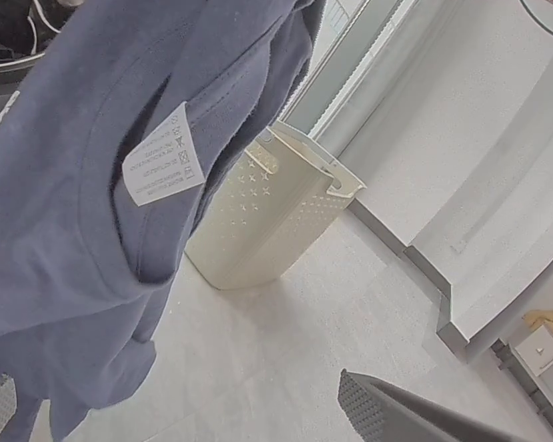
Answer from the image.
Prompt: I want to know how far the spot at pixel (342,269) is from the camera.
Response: 1.50 meters

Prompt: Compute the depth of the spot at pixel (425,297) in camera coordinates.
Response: 2.11 meters

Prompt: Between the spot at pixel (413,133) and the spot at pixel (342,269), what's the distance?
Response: 1.15 meters

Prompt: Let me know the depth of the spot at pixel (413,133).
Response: 2.16 meters

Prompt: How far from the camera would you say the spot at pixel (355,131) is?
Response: 2.14 meters

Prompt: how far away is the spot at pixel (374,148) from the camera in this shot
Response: 2.26 meters

